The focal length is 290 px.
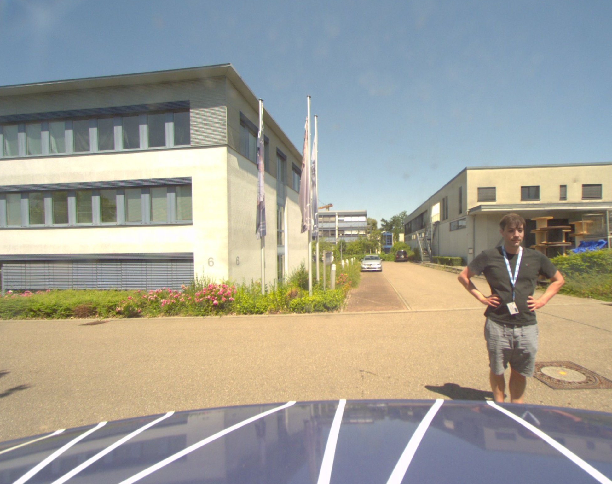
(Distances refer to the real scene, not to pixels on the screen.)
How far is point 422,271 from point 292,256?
36.9 feet

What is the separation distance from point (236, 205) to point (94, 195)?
6514 millimetres

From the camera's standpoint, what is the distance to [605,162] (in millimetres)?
22129

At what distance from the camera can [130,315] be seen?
8906 mm

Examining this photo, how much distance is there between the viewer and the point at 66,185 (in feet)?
48.0

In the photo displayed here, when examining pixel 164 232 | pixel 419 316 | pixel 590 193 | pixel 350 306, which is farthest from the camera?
pixel 590 193

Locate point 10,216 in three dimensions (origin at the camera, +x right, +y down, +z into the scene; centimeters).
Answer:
(-1369, -111, 1568)

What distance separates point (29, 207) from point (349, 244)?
133 ft

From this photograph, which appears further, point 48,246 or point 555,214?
point 555,214

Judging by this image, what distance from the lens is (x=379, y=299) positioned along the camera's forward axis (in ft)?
33.5

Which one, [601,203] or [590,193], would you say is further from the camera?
[590,193]

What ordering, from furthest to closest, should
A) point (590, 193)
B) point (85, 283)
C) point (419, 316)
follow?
point (590, 193), point (85, 283), point (419, 316)

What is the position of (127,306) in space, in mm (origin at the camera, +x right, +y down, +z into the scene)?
(-4936, 1865, 8787)

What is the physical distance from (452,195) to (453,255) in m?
6.54

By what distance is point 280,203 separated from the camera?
19.2m

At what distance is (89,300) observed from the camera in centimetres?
1060

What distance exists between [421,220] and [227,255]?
4329 centimetres

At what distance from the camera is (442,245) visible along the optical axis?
33626 mm

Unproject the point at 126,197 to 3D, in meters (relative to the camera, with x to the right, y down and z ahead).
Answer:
(-7.98, -1.95, 14.43)

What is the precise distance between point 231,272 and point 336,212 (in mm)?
49001

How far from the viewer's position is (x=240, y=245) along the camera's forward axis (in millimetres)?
13552

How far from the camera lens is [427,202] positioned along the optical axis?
140 ft

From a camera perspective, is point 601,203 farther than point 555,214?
No
